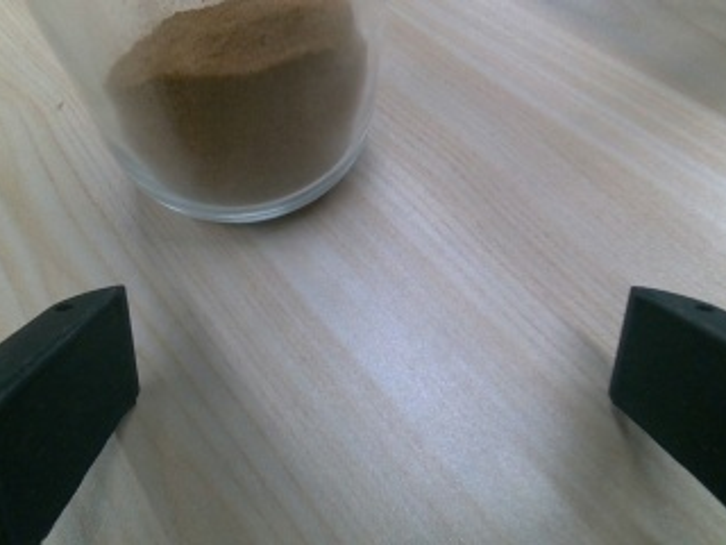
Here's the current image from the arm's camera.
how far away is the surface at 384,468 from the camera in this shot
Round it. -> Maybe 0.10 metres.
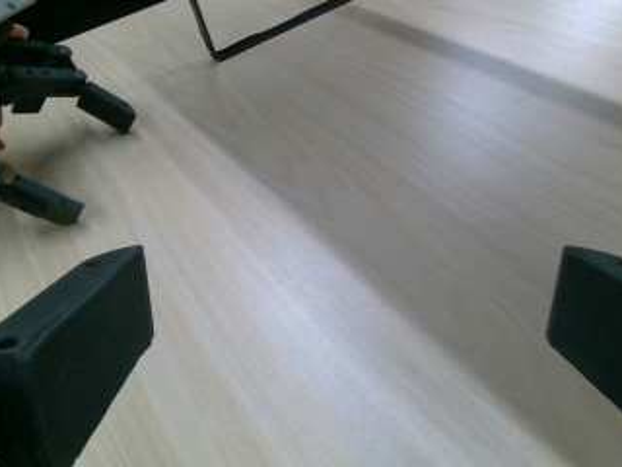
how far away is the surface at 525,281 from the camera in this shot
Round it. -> Maybe 0.19 metres.
